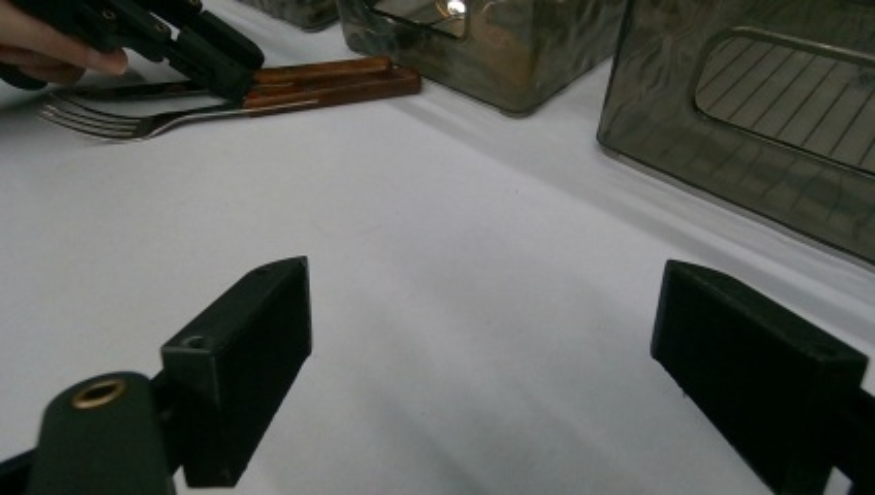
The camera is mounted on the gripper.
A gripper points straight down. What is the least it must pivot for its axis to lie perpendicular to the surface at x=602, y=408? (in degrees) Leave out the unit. 0
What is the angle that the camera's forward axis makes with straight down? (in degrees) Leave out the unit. 41
